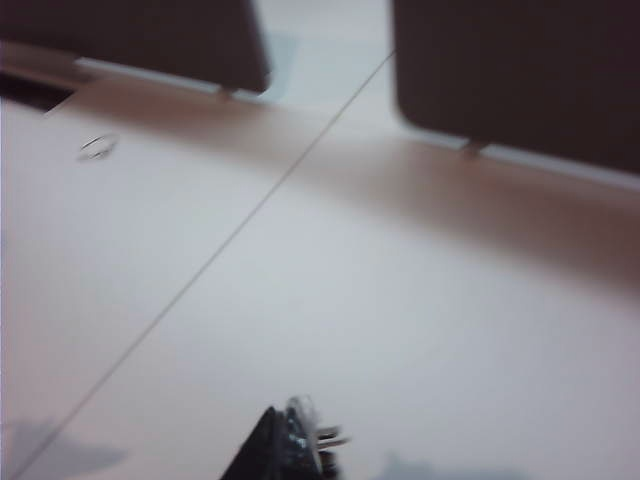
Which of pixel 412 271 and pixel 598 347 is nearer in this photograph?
pixel 598 347

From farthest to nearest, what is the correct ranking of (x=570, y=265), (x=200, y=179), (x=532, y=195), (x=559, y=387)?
(x=200, y=179) > (x=532, y=195) > (x=570, y=265) > (x=559, y=387)

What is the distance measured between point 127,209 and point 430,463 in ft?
1.554

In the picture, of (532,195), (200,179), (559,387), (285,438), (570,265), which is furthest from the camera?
(200,179)

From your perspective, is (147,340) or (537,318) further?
(147,340)

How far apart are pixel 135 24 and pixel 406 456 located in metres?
0.685

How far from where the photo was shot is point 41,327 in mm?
497

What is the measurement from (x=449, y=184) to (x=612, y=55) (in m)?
0.198

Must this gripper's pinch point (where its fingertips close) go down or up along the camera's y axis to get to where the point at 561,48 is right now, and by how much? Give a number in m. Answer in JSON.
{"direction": "up", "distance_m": 0.203}

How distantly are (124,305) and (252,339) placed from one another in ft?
0.523

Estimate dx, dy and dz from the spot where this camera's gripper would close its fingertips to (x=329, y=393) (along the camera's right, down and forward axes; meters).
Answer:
(0.012, 0.098, 0.301)

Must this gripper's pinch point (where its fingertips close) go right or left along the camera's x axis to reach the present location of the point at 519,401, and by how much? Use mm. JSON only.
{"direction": "right", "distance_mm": 164}

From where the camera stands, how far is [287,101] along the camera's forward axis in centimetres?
70.0

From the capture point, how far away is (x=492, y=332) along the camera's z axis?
0.407 meters

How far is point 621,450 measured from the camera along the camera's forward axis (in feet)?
1.092

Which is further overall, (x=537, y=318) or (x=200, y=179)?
(x=200, y=179)

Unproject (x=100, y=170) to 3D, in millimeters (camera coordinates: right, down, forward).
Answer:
(-329, -100, 668)

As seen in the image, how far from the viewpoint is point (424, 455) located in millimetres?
353

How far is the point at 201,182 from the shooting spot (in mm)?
611

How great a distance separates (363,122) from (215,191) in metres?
0.224

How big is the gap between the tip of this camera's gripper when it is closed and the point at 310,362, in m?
0.331

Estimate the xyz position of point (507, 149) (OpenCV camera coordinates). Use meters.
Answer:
(0.217, -0.106, 0.544)

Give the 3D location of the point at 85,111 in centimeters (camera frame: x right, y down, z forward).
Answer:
(-41.5, -21.9, 79.0)

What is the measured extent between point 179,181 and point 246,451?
58.4 centimetres

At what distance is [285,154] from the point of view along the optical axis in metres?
0.618

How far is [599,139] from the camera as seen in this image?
44.4cm

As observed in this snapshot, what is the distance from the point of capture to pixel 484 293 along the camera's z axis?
1.419 ft
